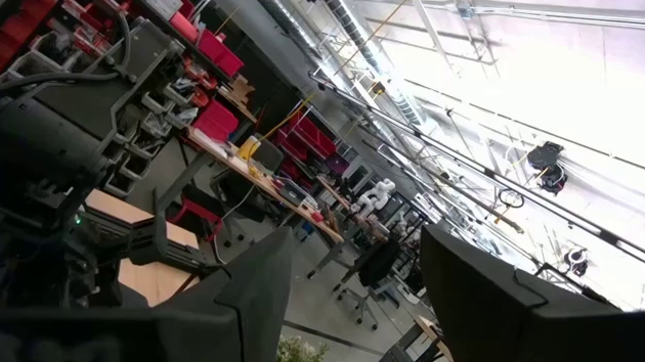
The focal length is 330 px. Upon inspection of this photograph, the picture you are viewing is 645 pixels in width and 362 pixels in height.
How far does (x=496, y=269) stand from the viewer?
0.073 m

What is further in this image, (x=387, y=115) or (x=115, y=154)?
(x=387, y=115)

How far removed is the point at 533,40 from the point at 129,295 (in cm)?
341.7

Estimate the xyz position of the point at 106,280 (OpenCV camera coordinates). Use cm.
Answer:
(-23.0, 10.6, 34.9)

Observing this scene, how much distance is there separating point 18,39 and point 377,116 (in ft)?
13.803

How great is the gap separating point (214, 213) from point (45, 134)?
8.252ft

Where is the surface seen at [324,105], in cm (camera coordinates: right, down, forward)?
(2.4, -116.3, 512.3)

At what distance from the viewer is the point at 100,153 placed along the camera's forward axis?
0.886ft

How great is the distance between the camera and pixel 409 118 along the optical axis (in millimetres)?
5177

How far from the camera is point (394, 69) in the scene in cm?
473.3

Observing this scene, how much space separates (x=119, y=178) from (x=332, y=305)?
2489 mm

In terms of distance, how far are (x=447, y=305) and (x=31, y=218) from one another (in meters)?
0.314

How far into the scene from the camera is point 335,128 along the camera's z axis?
5.182 meters

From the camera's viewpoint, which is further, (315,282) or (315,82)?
(315,82)

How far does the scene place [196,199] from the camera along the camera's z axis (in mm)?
2591

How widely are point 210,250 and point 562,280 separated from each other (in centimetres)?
297.7

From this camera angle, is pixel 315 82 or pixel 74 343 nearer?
pixel 74 343

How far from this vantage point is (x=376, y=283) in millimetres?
3918

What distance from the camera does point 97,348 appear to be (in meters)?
0.036

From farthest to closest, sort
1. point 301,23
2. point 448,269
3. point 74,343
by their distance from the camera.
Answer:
point 301,23, point 448,269, point 74,343

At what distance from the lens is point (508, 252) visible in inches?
192.07

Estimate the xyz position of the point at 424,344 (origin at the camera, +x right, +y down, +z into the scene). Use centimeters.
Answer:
(82.7, 132.5, 266.0)

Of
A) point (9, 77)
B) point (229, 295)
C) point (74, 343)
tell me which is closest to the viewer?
point (74, 343)
